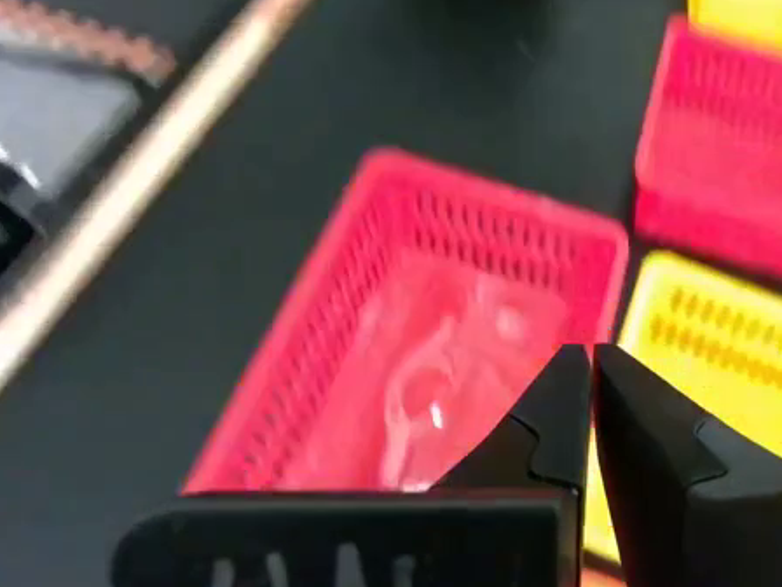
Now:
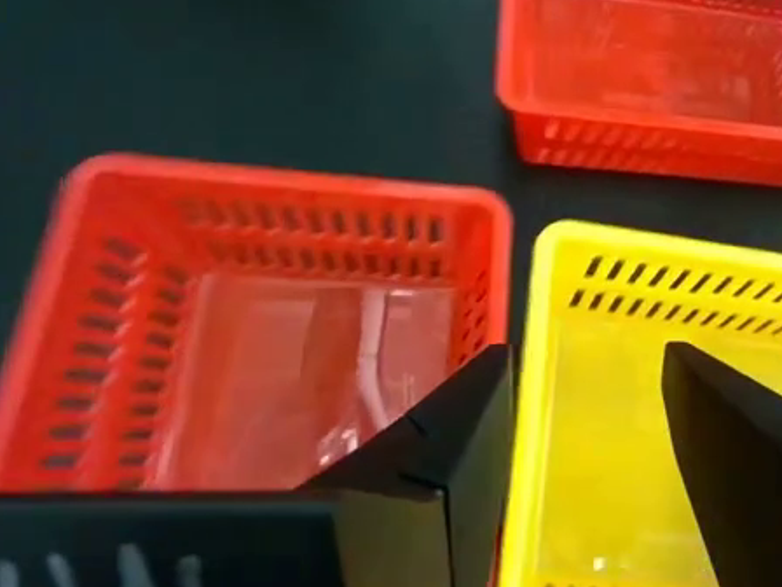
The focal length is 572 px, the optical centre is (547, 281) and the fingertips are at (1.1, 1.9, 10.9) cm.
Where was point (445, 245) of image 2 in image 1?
[576, 268]
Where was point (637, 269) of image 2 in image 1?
[711, 307]
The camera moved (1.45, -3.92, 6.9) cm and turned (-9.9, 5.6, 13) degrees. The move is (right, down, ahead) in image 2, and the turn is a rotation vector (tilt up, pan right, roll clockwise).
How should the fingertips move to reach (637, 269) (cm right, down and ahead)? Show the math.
Same point in image 1: (711, 307)
Lens distortion: small
Corrected for the turn = (711, 307) rotated by (9.9, -5.6, -13) degrees = (644, 178)
Disparity in y = 178 - 269 = -91 px
Pixels from centre = 178 - 281 = -103 px
Depth = (focal length * move down - pixels from centre * move ahead) / disparity = (572 * (-3.92) - (-103) * 6.9) / (-91) = (-2242.24 - (-710.7)) / (-91) = -1531.54 / (-91) = 16.8 cm
Right of the camera = (x - centre x) * depth / focal length = (637 - 547) * 16.8 / 572 = 2.6 cm
Down from the camera = (y - centre y) * depth / focal length = (269 - 281) * 16.8 / 572 = -0.4 cm
From the fingertips = (right, down, depth) - fingertips = (2.6, -0.4, 16.8) - (1.1, 1.9, 10.9) = (1.5, -2.3, 5.9) cm
Would the fingertips close on that exact spot? no
